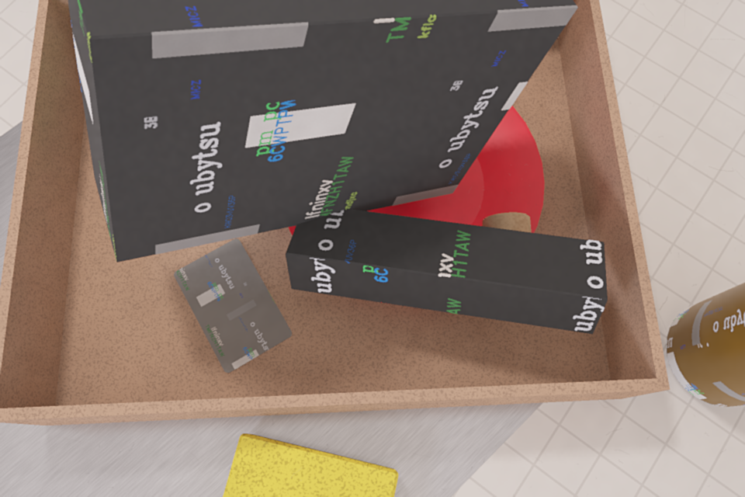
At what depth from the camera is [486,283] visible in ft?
1.21

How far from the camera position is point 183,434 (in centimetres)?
43.5

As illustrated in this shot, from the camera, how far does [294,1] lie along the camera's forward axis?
259mm

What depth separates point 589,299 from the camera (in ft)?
1.18

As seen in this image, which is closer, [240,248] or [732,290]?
[732,290]

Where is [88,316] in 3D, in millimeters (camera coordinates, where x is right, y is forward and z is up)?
(-204, 456, -49)

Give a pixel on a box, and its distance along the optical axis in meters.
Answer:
(452, 268), 0.374 meters

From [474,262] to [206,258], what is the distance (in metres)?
0.20

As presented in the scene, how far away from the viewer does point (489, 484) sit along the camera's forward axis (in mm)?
427

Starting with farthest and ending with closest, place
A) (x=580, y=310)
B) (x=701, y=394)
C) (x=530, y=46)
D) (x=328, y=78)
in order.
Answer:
(x=701, y=394), (x=580, y=310), (x=530, y=46), (x=328, y=78)

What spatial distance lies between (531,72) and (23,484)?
41.8cm

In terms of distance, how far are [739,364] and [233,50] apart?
328 millimetres

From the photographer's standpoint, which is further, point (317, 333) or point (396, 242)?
point (317, 333)

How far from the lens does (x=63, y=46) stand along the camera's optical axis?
47.2cm

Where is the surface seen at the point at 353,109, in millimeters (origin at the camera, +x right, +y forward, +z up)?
(-9, 317, 70)

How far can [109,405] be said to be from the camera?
0.37 meters

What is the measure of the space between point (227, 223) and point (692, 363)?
1.023 feet

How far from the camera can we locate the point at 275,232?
47.6 cm
